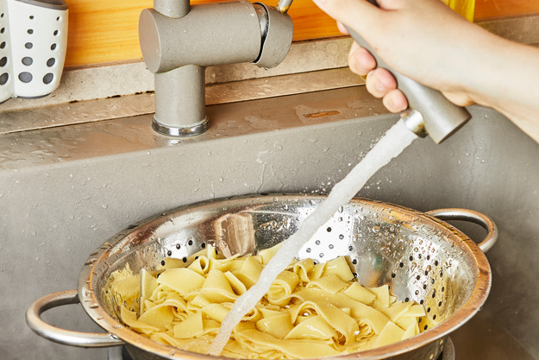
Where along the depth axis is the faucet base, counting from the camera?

90.0 cm

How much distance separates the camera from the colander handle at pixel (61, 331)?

71.3 cm

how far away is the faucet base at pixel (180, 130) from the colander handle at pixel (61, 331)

24.2 cm

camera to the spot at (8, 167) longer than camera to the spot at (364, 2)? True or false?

True

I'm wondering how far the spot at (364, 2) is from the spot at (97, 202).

30.2 cm

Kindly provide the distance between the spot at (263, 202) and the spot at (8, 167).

21.1 cm

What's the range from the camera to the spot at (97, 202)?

86.4 cm

